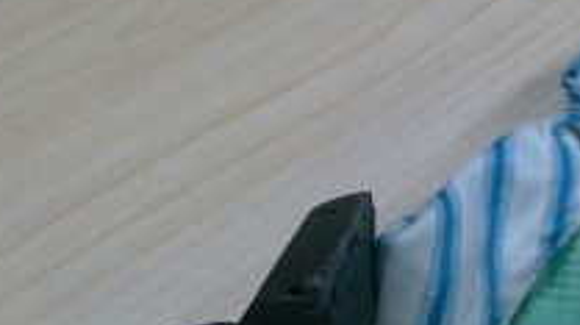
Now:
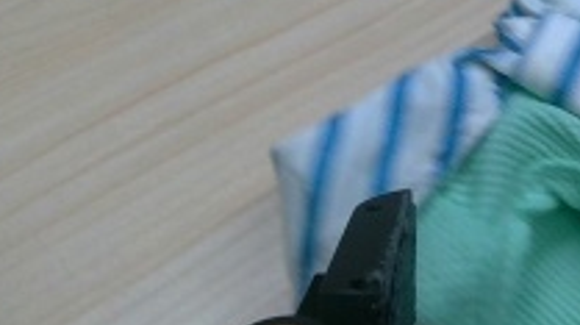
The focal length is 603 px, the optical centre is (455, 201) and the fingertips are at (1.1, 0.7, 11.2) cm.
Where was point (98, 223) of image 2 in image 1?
[93, 314]
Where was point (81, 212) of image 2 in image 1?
[75, 302]
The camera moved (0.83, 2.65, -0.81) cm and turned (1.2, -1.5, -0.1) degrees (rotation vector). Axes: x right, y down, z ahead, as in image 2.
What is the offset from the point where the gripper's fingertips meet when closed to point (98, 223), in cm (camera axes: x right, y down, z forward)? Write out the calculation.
In image 1: (93, 314)
Lens distortion: small
Corrected for the turn = (93, 314) rotated by (-1.2, 1.5, 0.1) degrees = (113, 325)
Disparity in y = 325 - 223 = 102 px
Pixels from centre = 325 - 201 = 124 px
Depth = (focal length * move down - pixels from centre * move ahead) / disparity = (603 * 2.65 - 124 * (-0.81)) / 102 = (1597.95 - (-100.44)) / 102 = 1698.39 / 102 = 16.7 cm
Right of the camera = (x - centre x) * depth / focal length = (98 - 455) * 16.7 / 603 = -9.9 cm
Down from the camera = (y - centre y) * depth / focal length = (223 - 201) * 16.7 / 603 = 0.6 cm
From the fingertips = (right, down, depth) - fingertips = (-9.9, 0.6, 16.7) - (1.1, 0.7, 11.2) = (-11.0, -0.1, 5.5) cm
Is that point where the fingertips would close? no
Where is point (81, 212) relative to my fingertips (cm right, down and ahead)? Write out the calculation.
In image 1: (75, 302)
Lens distortion: small
Corrected for the turn = (75, 302) rotated by (-1.2, 1.5, 0.1) degrees = (95, 313)
Disparity in y = 313 - 212 = 101 px
Pixels from centre = 313 - 201 = 112 px
Depth = (focal length * move down - pixels from centre * move ahead) / disparity = (603 * 2.65 - 112 * (-0.81)) / 101 = (1597.95 - (-90.72)) / 101 = 1688.67 / 101 = 16.7 cm
Right of the camera = (x - centre x) * depth / focal length = (81 - 455) * 16.7 / 603 = -10.4 cm
Down from the camera = (y - centre y) * depth / focal length = (212 - 201) * 16.7 / 603 = 0.3 cm
From the fingertips = (right, down, depth) - fingertips = (-10.4, 0.3, 16.7) - (1.1, 0.7, 11.2) = (-11.5, -0.4, 5.5) cm
Is that point where the fingertips would close? no
